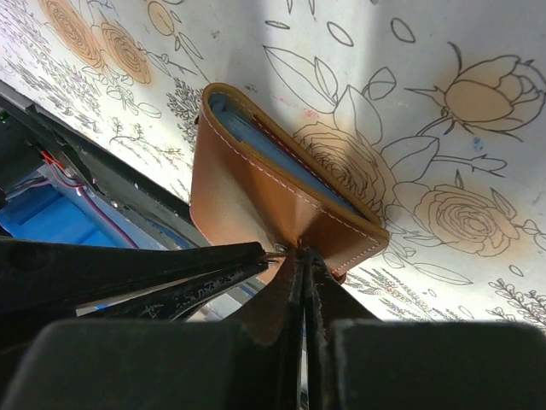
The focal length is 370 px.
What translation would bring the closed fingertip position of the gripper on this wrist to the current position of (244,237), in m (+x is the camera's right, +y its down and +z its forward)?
(-0.026, -0.005, 0.017)

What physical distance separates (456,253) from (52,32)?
21.4cm

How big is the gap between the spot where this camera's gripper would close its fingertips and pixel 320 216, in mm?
31

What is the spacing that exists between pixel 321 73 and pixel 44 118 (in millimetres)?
347

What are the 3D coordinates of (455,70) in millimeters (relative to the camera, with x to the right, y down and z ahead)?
(36, -27, 70)

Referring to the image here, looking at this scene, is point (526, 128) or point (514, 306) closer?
point (526, 128)

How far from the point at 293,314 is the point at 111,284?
0.06 meters

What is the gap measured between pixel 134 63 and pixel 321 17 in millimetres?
106

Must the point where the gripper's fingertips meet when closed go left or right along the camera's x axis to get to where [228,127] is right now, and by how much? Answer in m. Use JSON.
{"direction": "left", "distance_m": 0.028}

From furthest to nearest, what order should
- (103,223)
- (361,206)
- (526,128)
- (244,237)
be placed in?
1. (103,223)
2. (244,237)
3. (361,206)
4. (526,128)

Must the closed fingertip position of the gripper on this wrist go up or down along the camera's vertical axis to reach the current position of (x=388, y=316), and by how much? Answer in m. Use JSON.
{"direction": "down", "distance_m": 0.034}

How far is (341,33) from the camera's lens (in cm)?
8.2

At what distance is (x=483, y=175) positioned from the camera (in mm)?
83

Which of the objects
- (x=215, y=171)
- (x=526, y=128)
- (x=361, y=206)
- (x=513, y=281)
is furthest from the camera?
(x=215, y=171)

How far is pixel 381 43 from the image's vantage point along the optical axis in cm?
7.7

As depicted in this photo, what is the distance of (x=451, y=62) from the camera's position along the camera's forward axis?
0.229ft

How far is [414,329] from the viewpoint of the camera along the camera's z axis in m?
0.03

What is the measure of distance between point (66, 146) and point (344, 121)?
0.35 m

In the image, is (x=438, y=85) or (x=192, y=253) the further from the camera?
(x=192, y=253)

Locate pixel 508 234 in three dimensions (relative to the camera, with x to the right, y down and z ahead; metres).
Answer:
(0.061, 0.008, 0.090)

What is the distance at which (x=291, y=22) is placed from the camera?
0.09 meters

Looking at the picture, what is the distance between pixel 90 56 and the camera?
0.19 meters

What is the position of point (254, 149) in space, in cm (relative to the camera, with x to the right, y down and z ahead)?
(-0.6, -1.8, 12.3)

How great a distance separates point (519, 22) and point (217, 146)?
0.307 feet

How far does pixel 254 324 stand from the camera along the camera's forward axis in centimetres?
7.5

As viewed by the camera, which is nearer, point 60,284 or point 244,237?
point 60,284

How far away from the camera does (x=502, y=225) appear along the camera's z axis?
0.09 meters
